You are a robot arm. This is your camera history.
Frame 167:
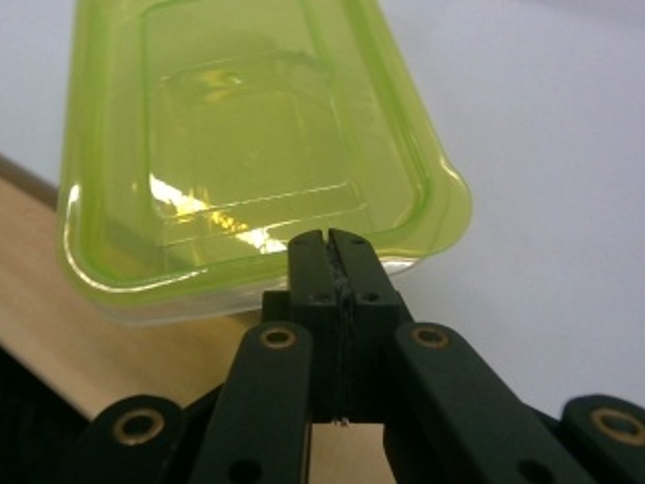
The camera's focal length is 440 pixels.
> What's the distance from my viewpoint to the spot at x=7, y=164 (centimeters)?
19.7
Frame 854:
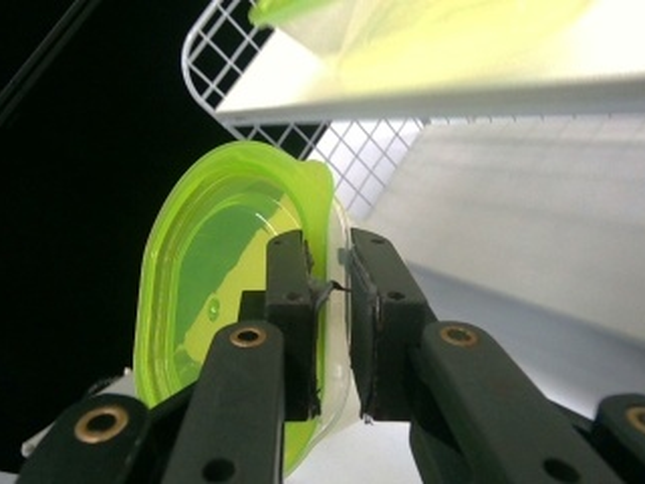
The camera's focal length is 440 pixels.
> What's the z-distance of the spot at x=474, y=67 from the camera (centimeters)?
15.6
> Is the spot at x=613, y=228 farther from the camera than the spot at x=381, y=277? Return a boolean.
True
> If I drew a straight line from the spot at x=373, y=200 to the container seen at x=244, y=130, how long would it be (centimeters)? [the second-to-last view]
6.7
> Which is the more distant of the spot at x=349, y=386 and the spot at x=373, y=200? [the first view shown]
spot at x=373, y=200
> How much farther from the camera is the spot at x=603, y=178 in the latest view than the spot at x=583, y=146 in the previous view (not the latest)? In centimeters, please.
11.9
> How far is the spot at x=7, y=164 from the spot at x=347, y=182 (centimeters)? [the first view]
16.2
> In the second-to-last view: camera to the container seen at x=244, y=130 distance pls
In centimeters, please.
19.5
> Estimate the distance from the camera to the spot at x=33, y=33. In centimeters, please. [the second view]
92.2
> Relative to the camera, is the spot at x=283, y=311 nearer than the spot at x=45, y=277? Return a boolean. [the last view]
True
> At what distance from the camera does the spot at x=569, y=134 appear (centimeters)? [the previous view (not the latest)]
19.7
